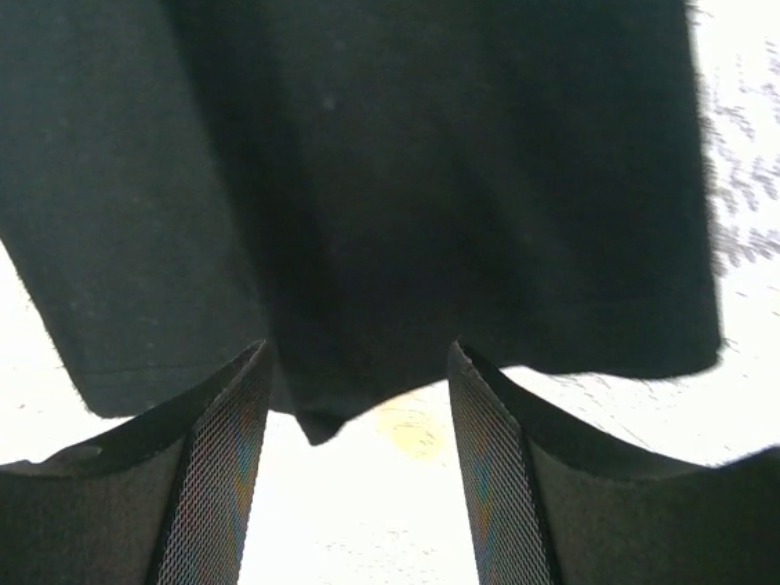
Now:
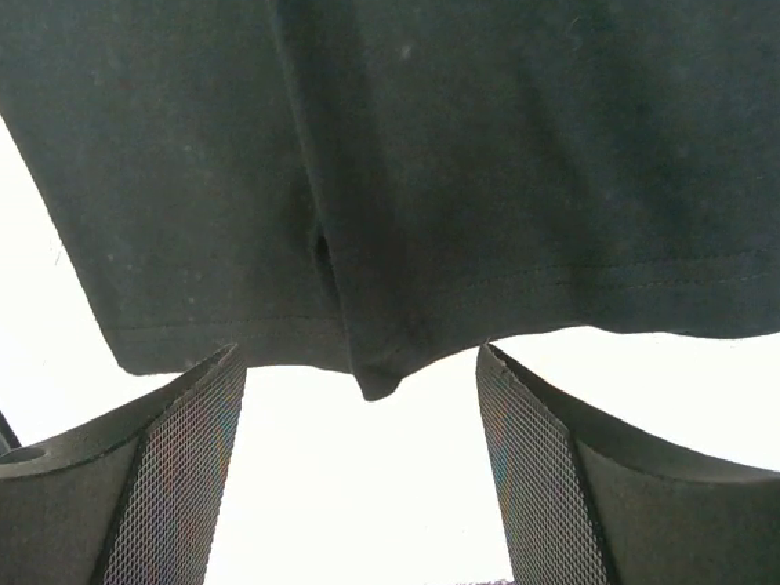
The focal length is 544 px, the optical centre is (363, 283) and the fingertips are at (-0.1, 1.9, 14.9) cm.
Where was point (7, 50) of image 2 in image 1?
out of view
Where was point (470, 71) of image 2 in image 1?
[391, 118]
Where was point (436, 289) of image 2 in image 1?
[376, 330]
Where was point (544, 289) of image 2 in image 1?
[479, 329]
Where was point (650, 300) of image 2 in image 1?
[578, 339]
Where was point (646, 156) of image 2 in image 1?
[562, 200]
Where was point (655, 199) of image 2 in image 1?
[574, 242]
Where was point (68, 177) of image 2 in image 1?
[28, 229]
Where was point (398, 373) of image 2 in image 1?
[340, 416]
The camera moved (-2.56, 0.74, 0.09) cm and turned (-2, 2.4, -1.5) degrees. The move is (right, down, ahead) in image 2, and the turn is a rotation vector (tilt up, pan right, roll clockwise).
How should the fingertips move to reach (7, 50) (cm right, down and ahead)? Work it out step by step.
Same point in image 1: out of view, so can't triangulate
Estimated depth ~ 17.4 cm
Right of the camera ~ -11.6 cm
Down from the camera ~ -7.6 cm
Offset = (right, down, depth) - fingertips = (-11.6, -7.6, 17.4) - (-0.1, 1.9, 14.9) = (-11.5, -9.5, 2.5) cm
Between the fingers? no
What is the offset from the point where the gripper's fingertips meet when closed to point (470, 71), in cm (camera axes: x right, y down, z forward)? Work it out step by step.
Same point in image 1: (391, 118)
Lens distortion: small
Without the rotation = (391, 118) rotated by (2, -2.4, 1.5) degrees = (373, 98)
Shift in x = 373 - 470 = -97 px
Pixels from centre = 373 - 363 = 10 px
Depth = (focal length * move right - pixels from centre * move ahead) / shift = (544 * (-2.56) - 10 * 0.09) / (-97) = (-1392.64 - 0.9) / (-97) = -1393.54 / (-97) = 14.4 cm
Right of the camera = (x - centre x) * depth / focal length = (470 - 363) * 14.4 / 544 = 2.8 cm
Down from the camera = (y - centre y) * depth / focal length = (71 - 283) * 14.4 / 544 = -5.6 cm
Offset = (right, down, depth) - fingertips = (2.8, -5.6, 14.4) - (-0.1, 1.9, 14.9) = (2.9, -7.5, -0.5) cm
Between the fingers? no
